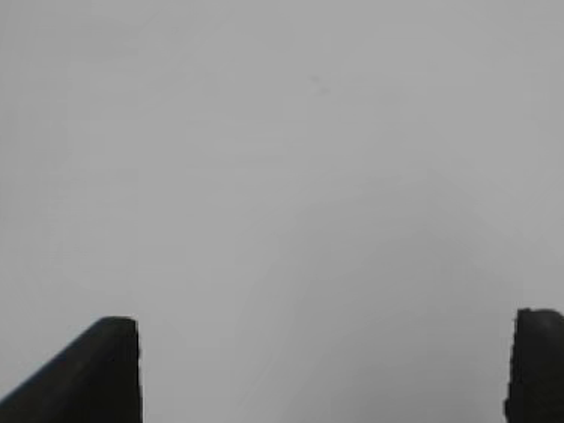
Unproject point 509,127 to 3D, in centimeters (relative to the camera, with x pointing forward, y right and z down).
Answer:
(44.4, 13.9, -5.2)

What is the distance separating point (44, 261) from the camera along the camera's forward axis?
1.319 ft

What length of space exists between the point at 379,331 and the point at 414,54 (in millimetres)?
204

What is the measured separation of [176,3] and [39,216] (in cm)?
18.7

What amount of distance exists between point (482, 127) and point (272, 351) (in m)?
0.192

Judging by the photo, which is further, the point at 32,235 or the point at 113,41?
the point at 113,41

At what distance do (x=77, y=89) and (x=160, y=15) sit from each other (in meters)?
0.082

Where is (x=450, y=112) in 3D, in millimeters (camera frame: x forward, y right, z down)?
(453, 105, -62)

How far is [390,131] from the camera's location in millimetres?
445

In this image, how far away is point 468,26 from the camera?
19.56 inches

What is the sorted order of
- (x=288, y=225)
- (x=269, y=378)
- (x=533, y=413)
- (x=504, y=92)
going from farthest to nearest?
(x=504, y=92), (x=288, y=225), (x=269, y=378), (x=533, y=413)

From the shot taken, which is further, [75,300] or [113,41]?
[113,41]

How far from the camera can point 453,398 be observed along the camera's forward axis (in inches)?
13.65

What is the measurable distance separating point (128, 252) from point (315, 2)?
0.229 metres

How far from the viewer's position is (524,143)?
0.435 m

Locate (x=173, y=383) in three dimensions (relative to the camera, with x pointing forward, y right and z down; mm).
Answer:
(358, -52, 82)

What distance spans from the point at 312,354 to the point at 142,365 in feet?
0.270

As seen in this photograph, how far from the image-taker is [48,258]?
403mm

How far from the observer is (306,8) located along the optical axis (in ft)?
1.684

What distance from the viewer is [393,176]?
1.394 feet

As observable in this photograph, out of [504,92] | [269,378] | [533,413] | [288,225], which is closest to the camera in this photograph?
[533,413]

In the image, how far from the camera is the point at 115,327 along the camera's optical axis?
0.114 m
